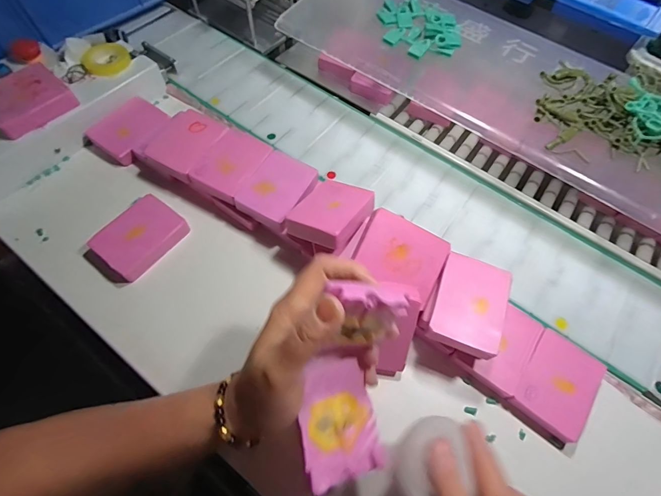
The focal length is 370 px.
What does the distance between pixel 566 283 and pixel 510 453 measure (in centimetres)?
17.6

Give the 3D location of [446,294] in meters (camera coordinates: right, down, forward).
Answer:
(0.100, 0.039, 0.316)

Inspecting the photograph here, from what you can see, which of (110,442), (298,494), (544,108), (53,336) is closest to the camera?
(110,442)

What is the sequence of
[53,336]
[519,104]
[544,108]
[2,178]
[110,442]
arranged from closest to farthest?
[110,442]
[544,108]
[2,178]
[519,104]
[53,336]

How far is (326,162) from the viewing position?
17.38 inches

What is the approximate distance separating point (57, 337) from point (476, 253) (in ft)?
3.36

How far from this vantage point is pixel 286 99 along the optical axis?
19.09 inches

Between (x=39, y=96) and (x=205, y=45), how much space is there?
227mm

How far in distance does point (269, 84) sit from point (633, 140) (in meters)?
0.42

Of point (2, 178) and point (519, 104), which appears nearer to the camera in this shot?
point (2, 178)

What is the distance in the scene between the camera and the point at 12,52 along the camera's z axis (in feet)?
1.54

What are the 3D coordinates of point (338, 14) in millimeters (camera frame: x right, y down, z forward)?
(13, -361, 549)

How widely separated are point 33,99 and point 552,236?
1.899 ft

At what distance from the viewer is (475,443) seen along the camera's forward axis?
24.8 cm

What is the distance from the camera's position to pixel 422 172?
44.0cm

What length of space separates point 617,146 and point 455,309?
223 millimetres

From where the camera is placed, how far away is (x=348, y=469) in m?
0.25

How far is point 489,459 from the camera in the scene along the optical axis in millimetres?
241

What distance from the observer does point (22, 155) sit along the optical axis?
0.41 meters

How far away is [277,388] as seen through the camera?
22.2 cm

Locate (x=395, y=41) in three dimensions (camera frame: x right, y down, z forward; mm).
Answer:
(74, -230, 396)

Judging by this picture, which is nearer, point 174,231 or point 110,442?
point 110,442

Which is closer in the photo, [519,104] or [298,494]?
[298,494]
